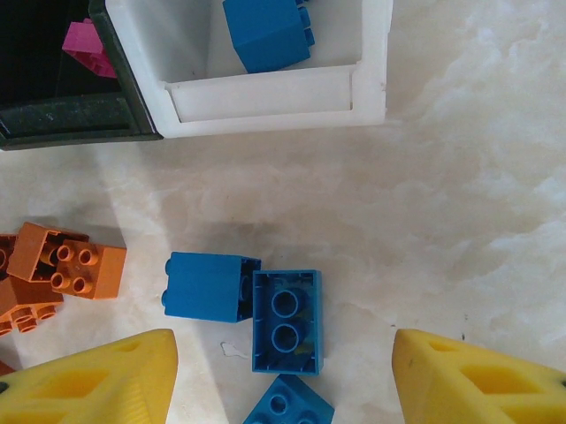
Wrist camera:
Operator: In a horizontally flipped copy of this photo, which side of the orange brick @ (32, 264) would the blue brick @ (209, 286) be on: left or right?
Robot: left
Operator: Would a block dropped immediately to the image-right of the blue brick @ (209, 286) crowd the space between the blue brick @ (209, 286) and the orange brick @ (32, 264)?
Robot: no
